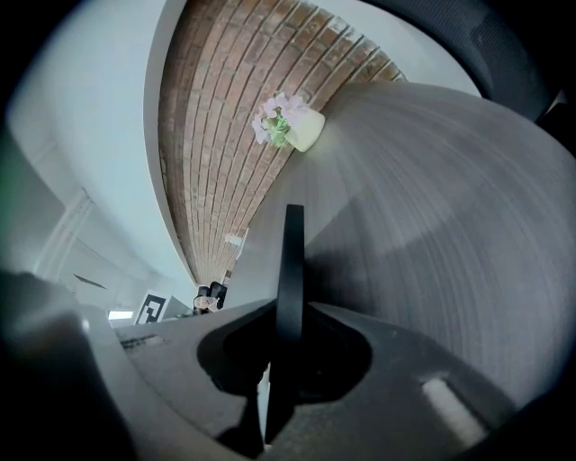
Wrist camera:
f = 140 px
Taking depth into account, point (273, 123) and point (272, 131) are 2.3 cm apart.
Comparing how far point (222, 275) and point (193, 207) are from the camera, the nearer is point (193, 207).
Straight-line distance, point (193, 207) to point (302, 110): 103.2 cm.
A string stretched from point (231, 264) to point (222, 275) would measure 84.6 cm.
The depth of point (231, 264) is 181.6 cm.
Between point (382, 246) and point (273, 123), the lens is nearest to point (382, 246).
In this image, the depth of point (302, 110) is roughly 23.5 cm.
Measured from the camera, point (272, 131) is 31.0 cm away.
